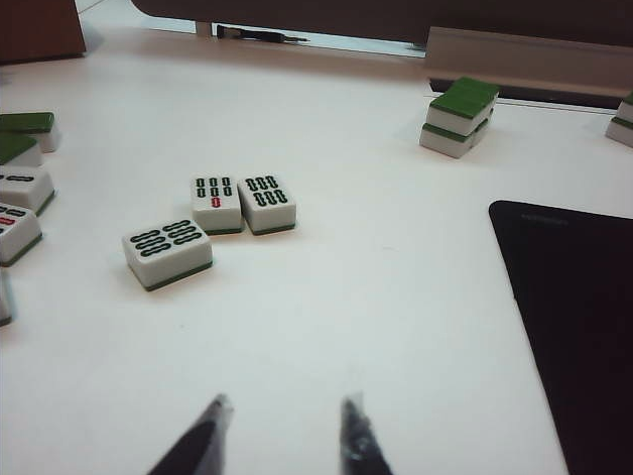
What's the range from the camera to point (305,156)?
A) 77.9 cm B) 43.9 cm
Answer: B)
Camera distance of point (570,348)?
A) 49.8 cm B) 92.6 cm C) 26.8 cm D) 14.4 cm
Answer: C)
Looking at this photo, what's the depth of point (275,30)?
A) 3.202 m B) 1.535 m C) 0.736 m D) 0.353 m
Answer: C)
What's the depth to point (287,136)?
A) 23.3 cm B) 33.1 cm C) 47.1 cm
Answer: C)
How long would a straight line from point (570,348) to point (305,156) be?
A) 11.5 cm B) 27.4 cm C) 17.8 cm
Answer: B)
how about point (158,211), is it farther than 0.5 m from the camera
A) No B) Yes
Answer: A)
